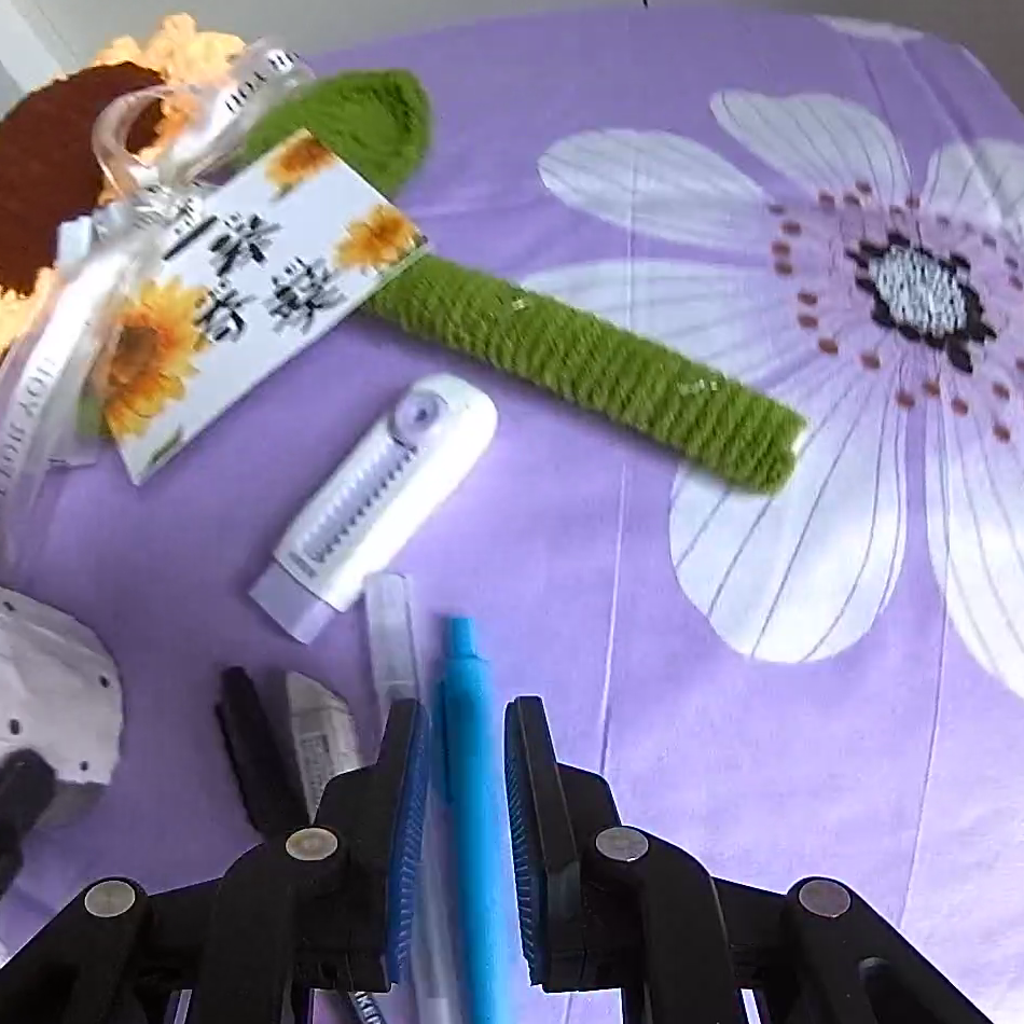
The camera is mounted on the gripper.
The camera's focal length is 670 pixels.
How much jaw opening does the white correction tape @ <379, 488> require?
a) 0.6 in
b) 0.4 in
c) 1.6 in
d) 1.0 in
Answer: d) 1.0 in
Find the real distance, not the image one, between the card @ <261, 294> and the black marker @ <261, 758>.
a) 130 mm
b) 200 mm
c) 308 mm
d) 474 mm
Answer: a) 130 mm
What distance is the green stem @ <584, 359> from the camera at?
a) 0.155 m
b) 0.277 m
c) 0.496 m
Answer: a) 0.155 m
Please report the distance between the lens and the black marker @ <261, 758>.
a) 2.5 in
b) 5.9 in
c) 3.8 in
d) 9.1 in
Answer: b) 5.9 in
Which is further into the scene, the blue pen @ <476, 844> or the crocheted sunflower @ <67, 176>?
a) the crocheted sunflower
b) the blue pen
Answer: a) the crocheted sunflower
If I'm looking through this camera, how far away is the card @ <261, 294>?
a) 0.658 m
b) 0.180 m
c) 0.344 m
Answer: b) 0.180 m
